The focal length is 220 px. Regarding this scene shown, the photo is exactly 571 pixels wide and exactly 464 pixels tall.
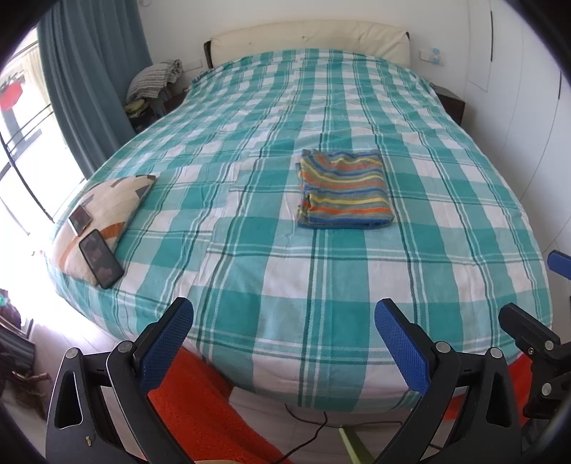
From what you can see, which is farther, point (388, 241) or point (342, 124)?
point (342, 124)

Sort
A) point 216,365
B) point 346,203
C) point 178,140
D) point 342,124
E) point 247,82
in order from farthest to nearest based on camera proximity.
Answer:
point 247,82
point 178,140
point 342,124
point 346,203
point 216,365

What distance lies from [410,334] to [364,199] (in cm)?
37.7

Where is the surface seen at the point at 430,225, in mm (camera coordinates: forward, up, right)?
(381, 18, 309)

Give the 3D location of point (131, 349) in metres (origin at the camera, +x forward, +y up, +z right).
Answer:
(0.061, -0.044, -0.057)

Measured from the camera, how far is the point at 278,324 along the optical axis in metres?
0.316

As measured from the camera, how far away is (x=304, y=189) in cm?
45.0

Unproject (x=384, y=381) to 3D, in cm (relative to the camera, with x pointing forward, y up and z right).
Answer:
(24.4, -21.5, 15.0)

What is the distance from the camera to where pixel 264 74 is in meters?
1.202

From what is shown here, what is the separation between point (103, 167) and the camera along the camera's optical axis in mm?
788

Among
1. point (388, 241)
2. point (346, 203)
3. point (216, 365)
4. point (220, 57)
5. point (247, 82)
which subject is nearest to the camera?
point (216, 365)

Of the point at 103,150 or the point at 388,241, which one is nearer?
the point at 388,241

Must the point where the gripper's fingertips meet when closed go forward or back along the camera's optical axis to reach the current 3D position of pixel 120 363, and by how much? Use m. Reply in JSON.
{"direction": "back", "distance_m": 0.079}

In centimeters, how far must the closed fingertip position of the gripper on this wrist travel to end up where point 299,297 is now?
21.7

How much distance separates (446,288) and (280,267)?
0.302m

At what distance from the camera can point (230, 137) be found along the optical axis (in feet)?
2.374

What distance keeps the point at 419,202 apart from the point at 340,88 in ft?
3.075

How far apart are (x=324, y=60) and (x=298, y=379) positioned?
1655mm

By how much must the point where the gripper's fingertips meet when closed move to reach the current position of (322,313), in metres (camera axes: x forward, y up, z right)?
(0.183, -0.086, 0.062)

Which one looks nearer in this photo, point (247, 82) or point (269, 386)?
point (269, 386)

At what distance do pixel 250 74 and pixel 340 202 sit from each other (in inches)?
54.56

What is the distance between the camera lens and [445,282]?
11.89 inches

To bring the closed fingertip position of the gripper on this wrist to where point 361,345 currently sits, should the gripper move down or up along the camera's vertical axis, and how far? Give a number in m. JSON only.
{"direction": "down", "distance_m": 0.127}

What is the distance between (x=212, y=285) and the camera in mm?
369

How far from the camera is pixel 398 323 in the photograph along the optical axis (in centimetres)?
8.2

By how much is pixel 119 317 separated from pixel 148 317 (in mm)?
107

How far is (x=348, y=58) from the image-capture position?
110.4cm
